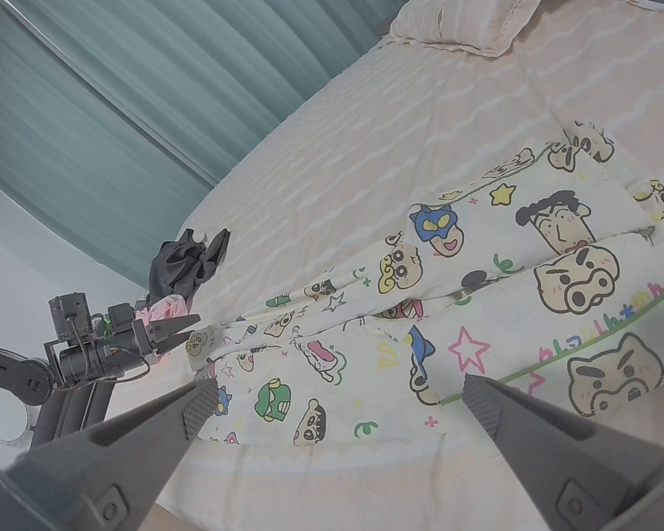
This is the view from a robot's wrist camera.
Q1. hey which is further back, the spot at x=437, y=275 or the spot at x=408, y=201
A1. spot at x=408, y=201

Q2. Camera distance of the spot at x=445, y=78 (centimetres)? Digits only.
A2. 37.9

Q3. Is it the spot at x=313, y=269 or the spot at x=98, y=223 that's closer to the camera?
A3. spot at x=313, y=269

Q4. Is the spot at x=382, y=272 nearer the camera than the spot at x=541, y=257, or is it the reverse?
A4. spot at x=541, y=257

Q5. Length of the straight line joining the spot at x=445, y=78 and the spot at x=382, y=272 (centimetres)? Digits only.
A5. 40.8

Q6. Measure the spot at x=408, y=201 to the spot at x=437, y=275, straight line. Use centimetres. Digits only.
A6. 11.7

